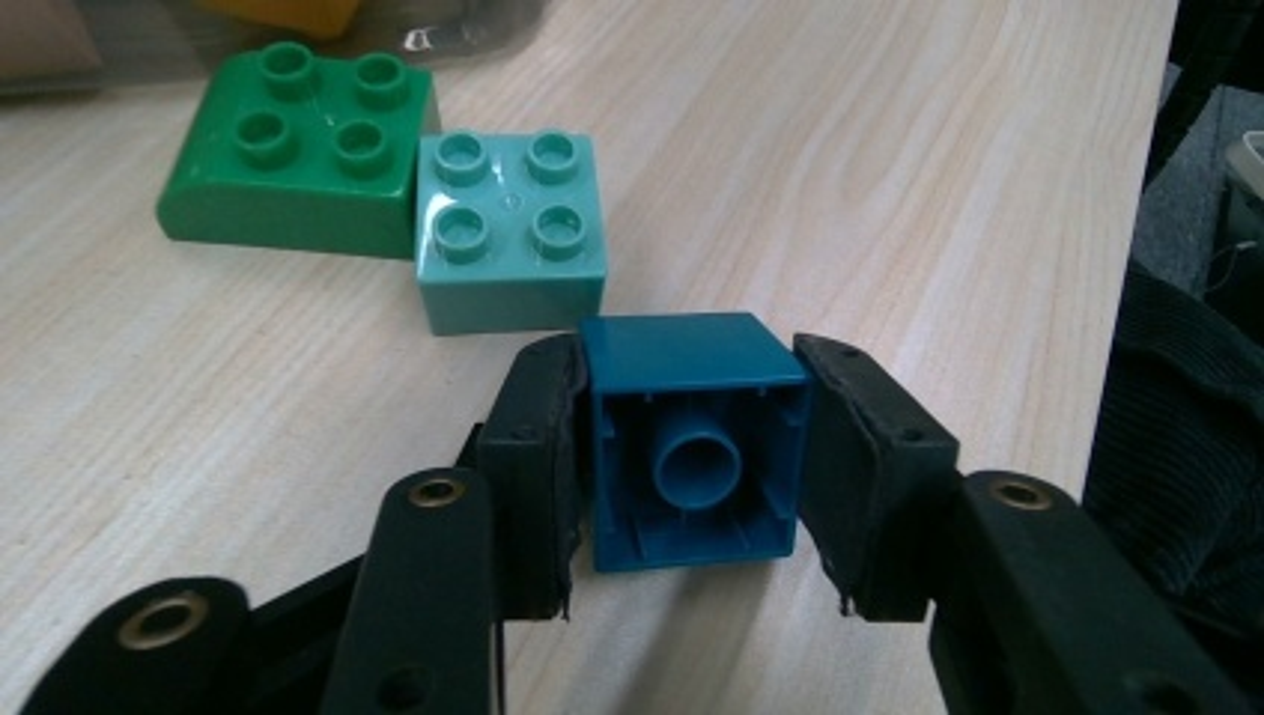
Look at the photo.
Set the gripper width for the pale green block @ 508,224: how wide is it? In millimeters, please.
Roughly 32 mm.
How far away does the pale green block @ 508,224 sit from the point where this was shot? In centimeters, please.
Close to 11.2 cm.
